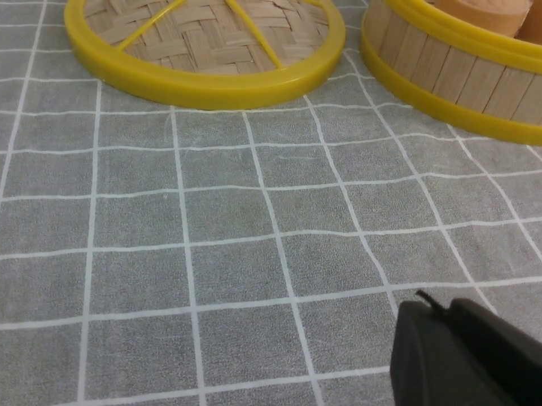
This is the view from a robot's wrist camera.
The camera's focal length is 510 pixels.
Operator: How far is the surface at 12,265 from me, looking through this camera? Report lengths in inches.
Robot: Around 9.4 inches.
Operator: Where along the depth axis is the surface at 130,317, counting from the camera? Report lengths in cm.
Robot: Around 22.8 centimeters.
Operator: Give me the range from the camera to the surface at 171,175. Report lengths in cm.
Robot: Around 29.6 centimeters.
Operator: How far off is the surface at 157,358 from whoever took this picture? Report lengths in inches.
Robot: Around 8.5 inches.
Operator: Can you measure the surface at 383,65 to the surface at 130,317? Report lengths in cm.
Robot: Around 26.8 centimeters.
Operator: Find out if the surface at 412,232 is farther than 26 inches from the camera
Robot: Nope.
